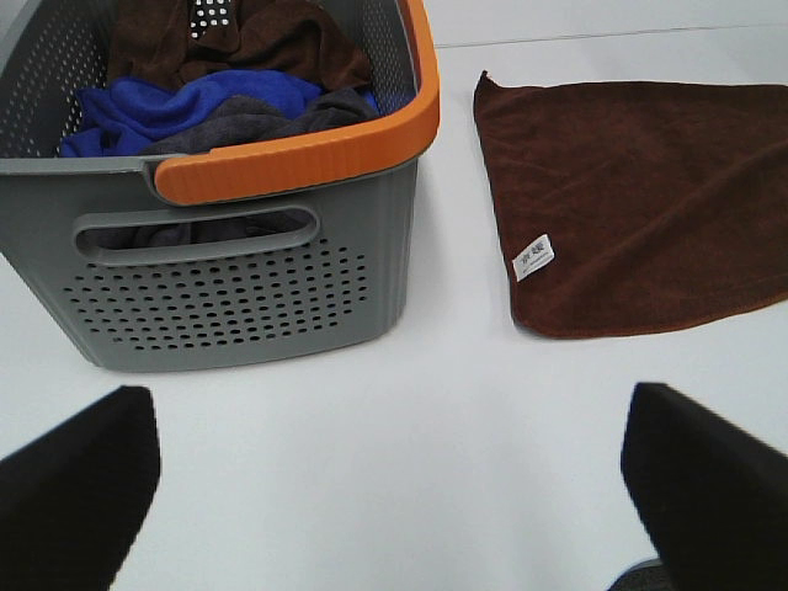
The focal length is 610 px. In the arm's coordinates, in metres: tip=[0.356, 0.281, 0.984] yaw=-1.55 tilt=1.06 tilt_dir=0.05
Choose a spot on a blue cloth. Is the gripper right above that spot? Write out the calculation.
Blue cloth: pixel (186, 104)
Going straight down, the gripper lands: below the image
Gap right in the image ≈ -0.157 m
Gap up in the image ≈ 0.336 m
Image right, in the arm's axes = (cos(yaw), sin(yaw)) = (cos(-1.55), sin(-1.55)) = (0.021, -1.000)
Image up, in the arm's axes = (-sin(yaw), cos(yaw)) = (1.000, 0.021)
Move = gap right * image right + gap up * image up = -0.157 * (0.021, -1.000) + 0.336 * (1.000, 0.021) = (0.333, 0.164) m
Target = tip + move = (0.356, 0.281) + (0.333, 0.164) = (0.689, 0.445) m
Distance to move = sqrt(0.333^2 + 0.164^2) = 0.371 m
Lined up (within 0.02 m)? 0.371 >= 0.02, so no
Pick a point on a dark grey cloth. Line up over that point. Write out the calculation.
Dark grey cloth: pixel (248, 123)
Going straight down, the gripper lands: below the image
Gap right in the image ≈ -0.112 m
Gap up in the image ≈ 0.325 m
Image right, in the arm's axes = (cos(yaw), sin(yaw)) = (cos(-1.55), sin(-1.55)) = (0.021, -1.000)
Image up, in the arm's axes = (-sin(yaw), cos(yaw)) = (1.000, 0.021)
Move = gap right * image right + gap up * image up = -0.112 * (0.021, -1.000) + 0.325 * (1.000, 0.021) = (0.323, 0.119) m
Target = tip + move = (0.356, 0.281) + (0.323, 0.119) = (0.679, 0.400) m
Distance to move = sqrt(0.323^2 + 0.119^2) = 0.344 m
Already lined up (within 0.02 m)? 0.344 >= 0.02, so no
